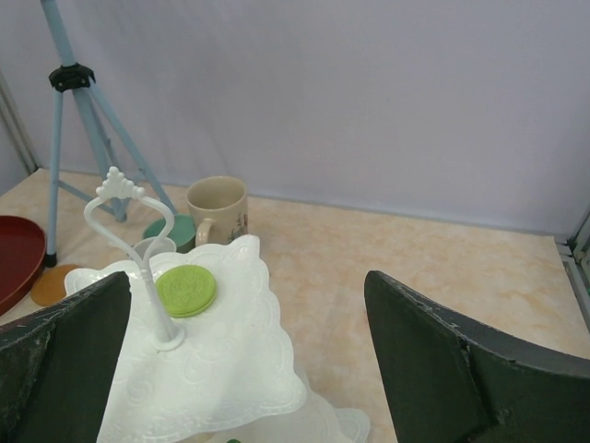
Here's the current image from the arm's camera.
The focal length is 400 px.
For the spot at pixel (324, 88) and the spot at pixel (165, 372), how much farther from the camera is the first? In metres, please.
0.464m
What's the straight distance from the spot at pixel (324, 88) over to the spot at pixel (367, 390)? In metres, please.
0.480m
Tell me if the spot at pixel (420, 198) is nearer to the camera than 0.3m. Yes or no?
No
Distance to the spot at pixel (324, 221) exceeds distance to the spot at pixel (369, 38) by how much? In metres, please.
0.128m
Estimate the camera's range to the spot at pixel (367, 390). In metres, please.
0.491m
